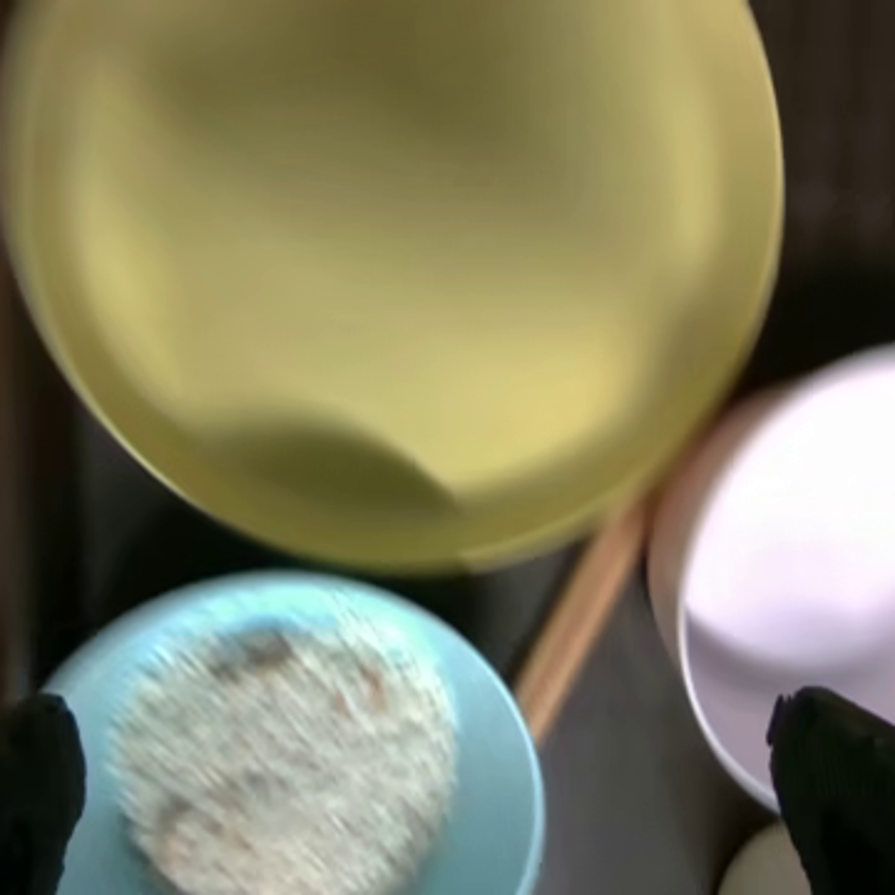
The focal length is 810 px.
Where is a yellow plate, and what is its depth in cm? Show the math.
Pixel: (391, 220)
Endpoints: (23, 284), (769, 284)
Size in pixels = 769 - 23 = 746 px
Physical size ≈ 17.9 cm
Depth = focal length * physical size / size in pixels = 810 * 17.9 / 746 = 19.4 cm
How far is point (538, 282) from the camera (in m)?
0.22
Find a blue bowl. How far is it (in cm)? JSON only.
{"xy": [483, 858], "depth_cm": 20.1}
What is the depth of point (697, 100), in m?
0.20
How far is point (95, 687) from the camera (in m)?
0.19
